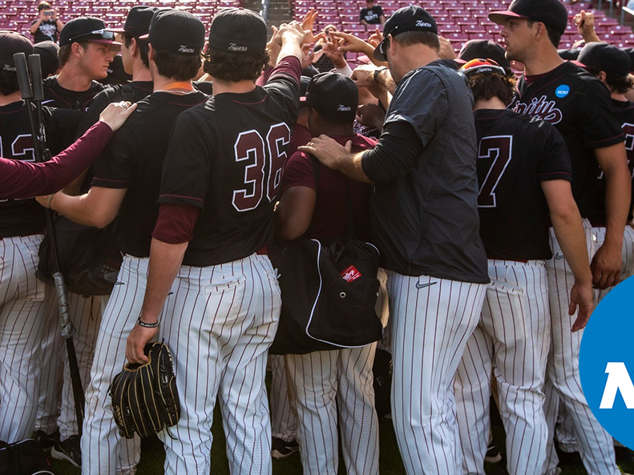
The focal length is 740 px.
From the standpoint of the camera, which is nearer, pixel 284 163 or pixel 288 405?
pixel 284 163

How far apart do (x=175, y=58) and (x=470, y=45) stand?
209 cm

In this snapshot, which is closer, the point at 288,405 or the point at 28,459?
the point at 28,459

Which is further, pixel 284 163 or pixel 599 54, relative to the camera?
pixel 599 54

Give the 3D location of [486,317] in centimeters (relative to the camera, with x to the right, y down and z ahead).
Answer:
(73, 34, 322)

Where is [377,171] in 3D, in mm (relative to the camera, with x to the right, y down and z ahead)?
(227, -249, 2793)

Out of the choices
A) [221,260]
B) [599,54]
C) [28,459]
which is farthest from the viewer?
[599,54]

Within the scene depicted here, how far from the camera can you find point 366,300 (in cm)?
294

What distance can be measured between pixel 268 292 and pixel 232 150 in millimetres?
565

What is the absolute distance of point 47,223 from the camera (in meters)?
3.14

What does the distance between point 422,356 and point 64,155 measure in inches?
61.7

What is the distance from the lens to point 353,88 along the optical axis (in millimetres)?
3205

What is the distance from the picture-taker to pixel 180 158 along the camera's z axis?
256 cm

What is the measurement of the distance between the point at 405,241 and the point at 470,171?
374 mm

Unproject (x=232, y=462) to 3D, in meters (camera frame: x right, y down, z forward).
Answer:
(-0.33, 0.87, 2.86)

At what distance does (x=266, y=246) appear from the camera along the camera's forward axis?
117 inches

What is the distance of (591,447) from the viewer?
131 inches

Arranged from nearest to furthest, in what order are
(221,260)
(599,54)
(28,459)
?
(221,260), (28,459), (599,54)

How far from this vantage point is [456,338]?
2992mm

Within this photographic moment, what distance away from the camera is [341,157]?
9.78ft

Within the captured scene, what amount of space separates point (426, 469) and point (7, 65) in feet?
8.13

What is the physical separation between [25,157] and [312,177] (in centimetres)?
134

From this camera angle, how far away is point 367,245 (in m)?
3.08
